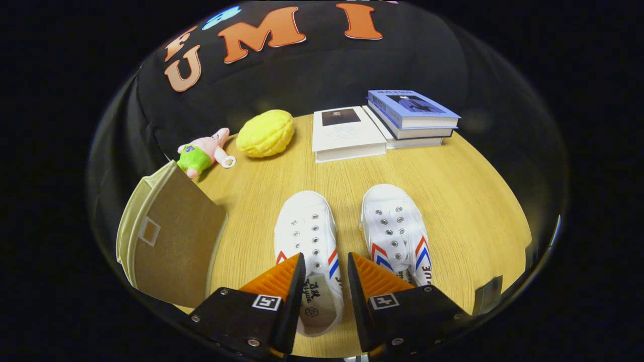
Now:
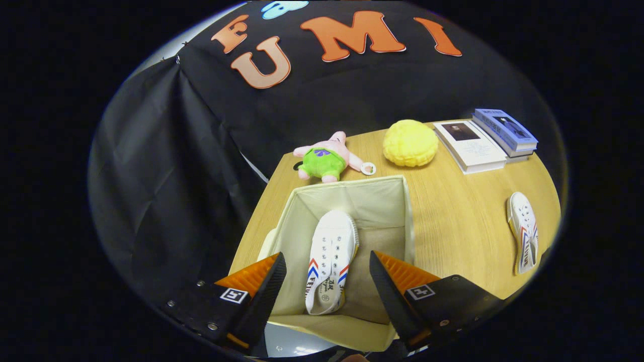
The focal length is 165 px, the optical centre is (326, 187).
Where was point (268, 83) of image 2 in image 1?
[184, 86]
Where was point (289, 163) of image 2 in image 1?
hidden
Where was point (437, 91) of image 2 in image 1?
[337, 80]
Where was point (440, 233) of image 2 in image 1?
[254, 227]
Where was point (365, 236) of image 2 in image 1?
hidden
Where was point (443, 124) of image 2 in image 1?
[325, 112]
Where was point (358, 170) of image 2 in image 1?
[220, 163]
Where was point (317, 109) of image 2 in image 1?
[217, 107]
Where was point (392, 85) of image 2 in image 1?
[284, 78]
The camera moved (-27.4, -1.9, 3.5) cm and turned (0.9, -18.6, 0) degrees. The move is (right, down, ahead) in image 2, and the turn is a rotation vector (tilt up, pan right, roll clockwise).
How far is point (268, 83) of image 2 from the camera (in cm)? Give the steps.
Same point in image 1: (184, 86)
Lens distortion: too large to triangulate
Depth by eye ≈ 59.5 cm
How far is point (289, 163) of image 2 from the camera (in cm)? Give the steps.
Same point in image 1: hidden, so can't triangulate
Depth by eye ≈ 72.5 cm
